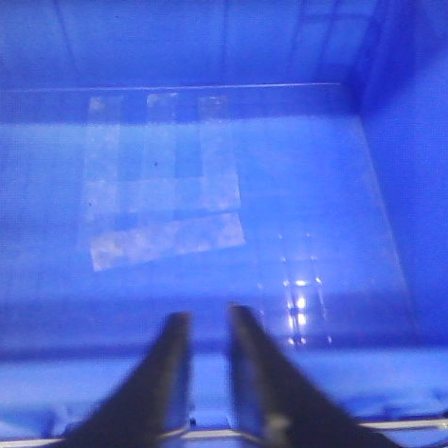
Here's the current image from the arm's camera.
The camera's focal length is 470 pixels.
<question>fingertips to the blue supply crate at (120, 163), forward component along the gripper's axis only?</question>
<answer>roughly 31.4 centimeters</answer>
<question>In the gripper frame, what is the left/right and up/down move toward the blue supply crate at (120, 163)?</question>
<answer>left 7.8 centimeters, down 3.2 centimeters</answer>
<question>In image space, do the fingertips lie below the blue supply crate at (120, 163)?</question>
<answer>yes</answer>
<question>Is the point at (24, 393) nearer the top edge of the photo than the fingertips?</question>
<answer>no</answer>
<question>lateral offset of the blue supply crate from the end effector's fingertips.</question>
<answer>left 7.8 centimeters</answer>
